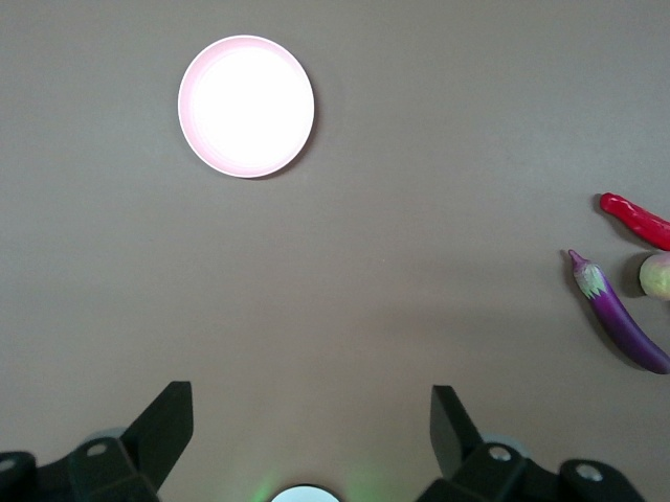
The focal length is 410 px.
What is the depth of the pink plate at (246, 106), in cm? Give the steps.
True size ≈ 19.9 cm
Opposite edges: (246, 36), (246, 178)
Size in pixels = 178 − 36 = 142 px
Distance from the camera = focal length × true size / size in pixels = 410 × 19.9 / 142 = 57.5 cm
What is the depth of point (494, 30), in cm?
57.9
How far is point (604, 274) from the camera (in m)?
0.626
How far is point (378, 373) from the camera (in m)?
0.659
